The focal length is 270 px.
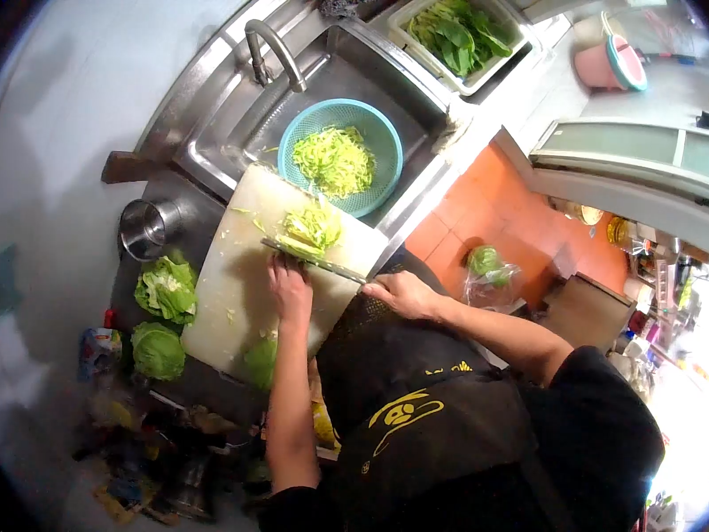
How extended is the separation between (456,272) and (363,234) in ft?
3.347

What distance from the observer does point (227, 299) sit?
1.827ft

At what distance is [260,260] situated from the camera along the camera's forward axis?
554 mm

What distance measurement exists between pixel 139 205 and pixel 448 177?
2.276ft

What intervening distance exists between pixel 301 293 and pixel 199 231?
479 mm

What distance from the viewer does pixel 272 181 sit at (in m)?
0.503

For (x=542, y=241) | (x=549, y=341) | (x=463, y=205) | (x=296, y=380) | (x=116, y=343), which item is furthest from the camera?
(x=542, y=241)

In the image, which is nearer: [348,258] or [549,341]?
[549,341]

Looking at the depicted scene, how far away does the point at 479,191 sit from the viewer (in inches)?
53.00

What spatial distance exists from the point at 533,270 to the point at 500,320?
4.588 feet

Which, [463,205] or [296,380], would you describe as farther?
[463,205]

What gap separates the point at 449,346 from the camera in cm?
41.4

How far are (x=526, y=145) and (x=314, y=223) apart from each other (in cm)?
124.4

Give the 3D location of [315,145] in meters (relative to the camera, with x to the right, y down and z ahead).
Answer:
(-0.102, -0.308, 0.648)

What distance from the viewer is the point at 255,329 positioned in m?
0.595

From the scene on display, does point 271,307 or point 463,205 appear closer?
point 271,307

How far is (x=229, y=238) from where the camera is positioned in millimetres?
521

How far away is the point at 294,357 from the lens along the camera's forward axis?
43.8 cm

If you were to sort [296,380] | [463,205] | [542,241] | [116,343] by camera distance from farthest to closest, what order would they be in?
1. [542,241]
2. [463,205]
3. [116,343]
4. [296,380]

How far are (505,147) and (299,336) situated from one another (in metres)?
1.377

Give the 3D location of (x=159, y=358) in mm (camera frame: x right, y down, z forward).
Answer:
(-442, 205, 469)

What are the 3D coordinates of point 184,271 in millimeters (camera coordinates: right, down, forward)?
(-383, 12, 525)

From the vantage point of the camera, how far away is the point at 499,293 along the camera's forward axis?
55.66 inches
